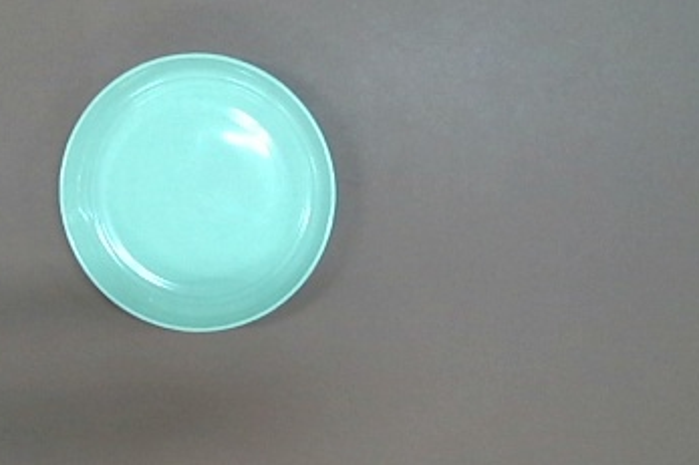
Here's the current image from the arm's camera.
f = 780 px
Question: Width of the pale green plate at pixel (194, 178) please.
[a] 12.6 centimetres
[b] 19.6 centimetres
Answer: [b] 19.6 centimetres

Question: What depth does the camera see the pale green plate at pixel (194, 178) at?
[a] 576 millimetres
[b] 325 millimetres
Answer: [a] 576 millimetres

